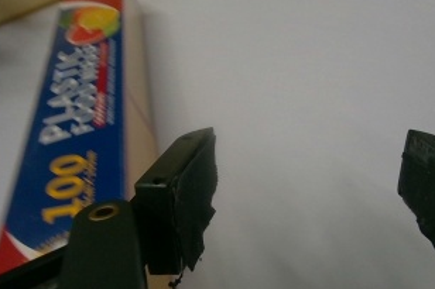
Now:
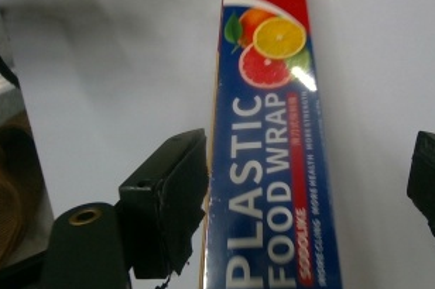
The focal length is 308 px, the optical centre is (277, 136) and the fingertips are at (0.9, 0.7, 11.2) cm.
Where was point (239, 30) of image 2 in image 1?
[71, 20]
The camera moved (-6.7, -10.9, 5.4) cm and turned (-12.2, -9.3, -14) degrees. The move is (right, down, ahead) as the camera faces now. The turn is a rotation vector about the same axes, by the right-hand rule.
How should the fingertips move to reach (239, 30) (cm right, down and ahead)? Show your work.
Same point in image 1: (71, 20)
Lens distortion: small
Without the rotation = (71, 20) rotated by (12.2, 9.3, 14) degrees = (159, -92)
Parallax in y = -92 - 30 = -122 px
Pixels from centre = -92 - 136 = -228 px
Depth = (focal length × move down - pixels from centre × move ahead) / parallax = (308 × (-10.9) - (-228) × 5.4) / (-122) = (-3357.2 - (-1231.2)) / (-122) = -2126 / (-122) = 17.4 cm
Right of the camera = (x - centre x) × depth / focal length = (239 - 277) × 17.4 / 308 = -2.1 cm
Down from the camera = (y - centre y) × depth / focal length = (30 - 136) × 17.4 / 308 = -6.0 cm
Offset = (right, down, depth) - fingertips = (-2.1, -6.0, 17.4) - (0.9, 0.7, 11.2) = (-3.0, -6.7, 6.2) cm
Would the fingertips close on that exact spot? no
